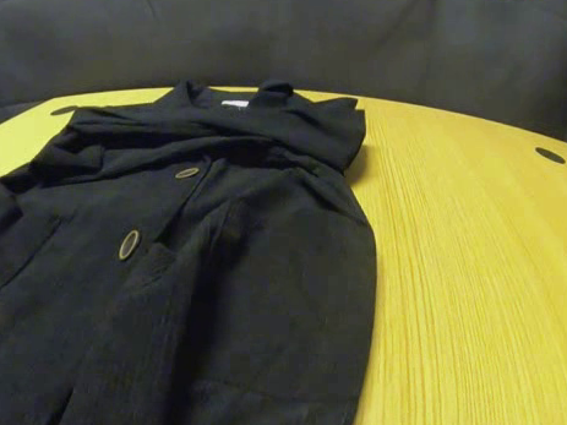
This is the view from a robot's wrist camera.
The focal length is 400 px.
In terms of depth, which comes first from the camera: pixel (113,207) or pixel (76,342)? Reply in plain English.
Comparing how far pixel (113,207) and pixel (76,342) are from the camera, the nearer is pixel (76,342).
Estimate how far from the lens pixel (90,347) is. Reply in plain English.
Pixel (90,347) is at a depth of 16.7 centimeters.
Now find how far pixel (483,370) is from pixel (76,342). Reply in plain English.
distance from pixel (76,342) to pixel (483,370) is roughly 20.6 centimeters
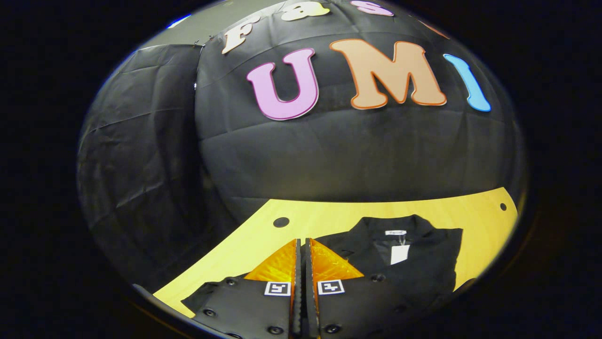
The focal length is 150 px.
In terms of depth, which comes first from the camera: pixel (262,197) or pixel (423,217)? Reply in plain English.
Comparing how far pixel (262,197) and pixel (423,217) are from the camera, the nearer is pixel (423,217).
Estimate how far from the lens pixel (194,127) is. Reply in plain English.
Pixel (194,127) is at a depth of 67.9 centimeters.
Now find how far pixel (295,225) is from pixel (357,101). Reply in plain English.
distance from pixel (357,101) to pixel (295,225) is roughly 45.2 centimeters
